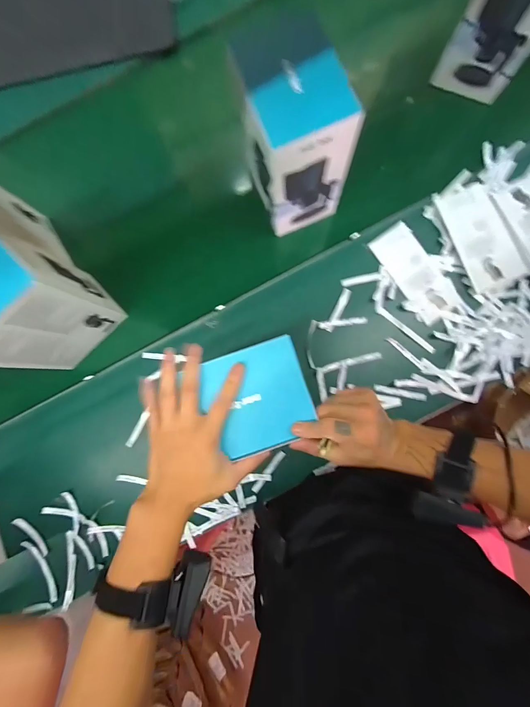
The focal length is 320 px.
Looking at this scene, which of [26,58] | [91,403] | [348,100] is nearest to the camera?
[348,100]

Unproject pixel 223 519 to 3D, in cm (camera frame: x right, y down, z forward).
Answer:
(-7.5, 30.1, 57.4)

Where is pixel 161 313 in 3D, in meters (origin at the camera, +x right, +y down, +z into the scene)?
(-0.248, -0.095, 0.777)

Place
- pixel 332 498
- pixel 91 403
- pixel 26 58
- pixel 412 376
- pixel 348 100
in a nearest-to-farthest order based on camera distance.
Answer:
pixel 348 100 → pixel 332 498 → pixel 412 376 → pixel 91 403 → pixel 26 58

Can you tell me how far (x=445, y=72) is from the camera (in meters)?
0.568

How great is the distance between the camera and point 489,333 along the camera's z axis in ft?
1.837

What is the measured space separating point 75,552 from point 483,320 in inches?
33.45

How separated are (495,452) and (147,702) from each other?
0.389 metres

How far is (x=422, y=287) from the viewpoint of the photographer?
1.871 ft

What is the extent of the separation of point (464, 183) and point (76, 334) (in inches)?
28.69

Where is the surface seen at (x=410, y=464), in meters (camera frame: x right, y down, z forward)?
(0.158, 0.121, 0.346)

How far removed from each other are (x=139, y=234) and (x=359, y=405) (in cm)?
61.0

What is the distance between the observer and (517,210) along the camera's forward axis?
0.564 meters

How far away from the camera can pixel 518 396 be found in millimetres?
862

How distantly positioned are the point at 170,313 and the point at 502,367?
0.693 m

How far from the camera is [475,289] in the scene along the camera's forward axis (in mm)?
574

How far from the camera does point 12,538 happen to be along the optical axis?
59.3cm

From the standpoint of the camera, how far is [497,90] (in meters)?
0.569

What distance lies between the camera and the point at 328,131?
385 millimetres

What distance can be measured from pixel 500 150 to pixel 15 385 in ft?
3.555

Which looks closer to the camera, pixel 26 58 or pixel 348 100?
pixel 348 100

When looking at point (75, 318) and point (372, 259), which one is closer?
point (75, 318)
